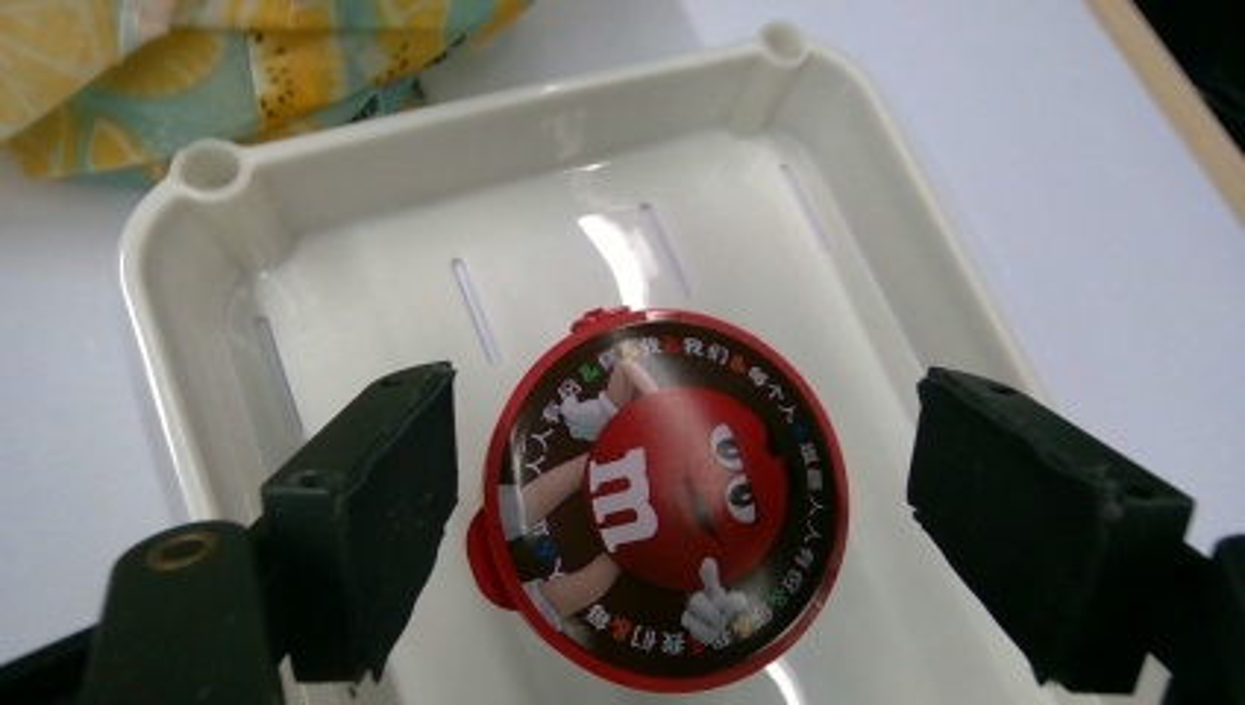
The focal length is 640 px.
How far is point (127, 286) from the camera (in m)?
0.14
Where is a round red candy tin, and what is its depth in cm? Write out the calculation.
Location: (659, 536)
Endpoints: (500, 418), (831, 583)
Size in pixels = sqrt((831 - 500)^2 + (583 - 418)^2) = 370 px
Physical size: about 6.4 cm
Distance from the camera = focal length * physical size / size in pixels = 640 * 6.4 / 370 = 11.1 cm
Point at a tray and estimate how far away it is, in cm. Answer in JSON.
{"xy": [697, 183], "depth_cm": 21.9}
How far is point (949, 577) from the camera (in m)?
0.20
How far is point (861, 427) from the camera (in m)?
0.20
